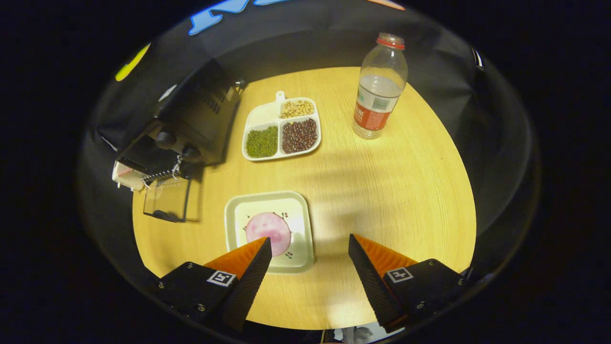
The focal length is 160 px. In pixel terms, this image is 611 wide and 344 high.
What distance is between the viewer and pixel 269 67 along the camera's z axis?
337mm

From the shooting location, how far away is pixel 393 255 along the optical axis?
90 mm

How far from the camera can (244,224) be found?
0.240 m

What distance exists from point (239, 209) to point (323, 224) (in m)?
0.151

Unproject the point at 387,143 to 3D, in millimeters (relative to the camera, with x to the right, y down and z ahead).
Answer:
(148, -68, 247)

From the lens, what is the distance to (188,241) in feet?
0.811

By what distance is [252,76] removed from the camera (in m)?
0.360

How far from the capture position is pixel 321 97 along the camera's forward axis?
1.015ft

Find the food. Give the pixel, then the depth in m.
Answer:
(268, 227), 0.226 m

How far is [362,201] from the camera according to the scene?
0.726 feet

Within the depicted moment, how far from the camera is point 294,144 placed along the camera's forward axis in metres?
0.260

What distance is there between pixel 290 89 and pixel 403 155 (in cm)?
32.3

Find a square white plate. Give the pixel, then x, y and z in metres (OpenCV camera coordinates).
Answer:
(238,212), at (-0.123, 0.075, 0.251)

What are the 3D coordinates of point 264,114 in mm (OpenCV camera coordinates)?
(-90, -146, 293)

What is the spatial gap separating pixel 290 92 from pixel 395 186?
33.6 centimetres

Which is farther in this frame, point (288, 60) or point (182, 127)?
point (288, 60)

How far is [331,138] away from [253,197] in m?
0.180

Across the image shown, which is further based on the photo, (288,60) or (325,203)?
(288,60)

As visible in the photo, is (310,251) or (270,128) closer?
(310,251)

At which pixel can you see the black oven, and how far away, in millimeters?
[191, 119], 181 millimeters
